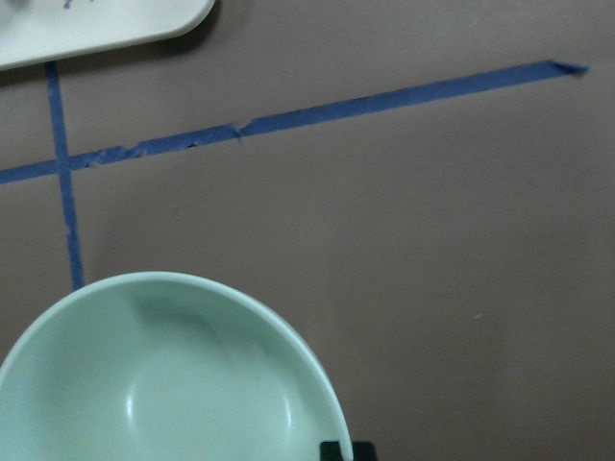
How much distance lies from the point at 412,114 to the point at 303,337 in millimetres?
143

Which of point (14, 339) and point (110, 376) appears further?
point (14, 339)

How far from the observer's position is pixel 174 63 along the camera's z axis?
0.281m

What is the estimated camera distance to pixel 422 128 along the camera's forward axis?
247 mm

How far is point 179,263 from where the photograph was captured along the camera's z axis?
11.13 inches

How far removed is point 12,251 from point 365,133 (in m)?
0.259

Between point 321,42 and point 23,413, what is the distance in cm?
23.6

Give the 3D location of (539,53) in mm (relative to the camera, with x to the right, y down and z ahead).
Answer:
(122, -93, 233)

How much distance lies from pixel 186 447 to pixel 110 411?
3.7 cm

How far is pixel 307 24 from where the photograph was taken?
261 millimetres

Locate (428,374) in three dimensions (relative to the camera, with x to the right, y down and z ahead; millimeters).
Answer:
(66, 81, 247)

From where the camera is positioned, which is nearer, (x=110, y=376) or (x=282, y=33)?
(x=110, y=376)

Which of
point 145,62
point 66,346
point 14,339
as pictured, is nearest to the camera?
point 66,346

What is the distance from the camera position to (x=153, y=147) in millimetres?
285

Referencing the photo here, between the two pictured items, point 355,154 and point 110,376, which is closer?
point 110,376

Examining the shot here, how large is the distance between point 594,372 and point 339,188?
165 mm

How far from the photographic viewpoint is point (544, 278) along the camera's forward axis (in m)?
0.234

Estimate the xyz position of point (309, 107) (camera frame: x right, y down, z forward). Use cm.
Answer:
(0.1, -7.2, 26.1)

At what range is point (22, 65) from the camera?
30.3cm

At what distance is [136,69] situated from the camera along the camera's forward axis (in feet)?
0.943

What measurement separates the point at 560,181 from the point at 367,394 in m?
0.157

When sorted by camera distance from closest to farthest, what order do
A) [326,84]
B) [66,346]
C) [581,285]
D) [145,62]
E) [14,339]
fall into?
[66,346]
[581,285]
[326,84]
[145,62]
[14,339]

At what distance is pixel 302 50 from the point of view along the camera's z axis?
0.860ft
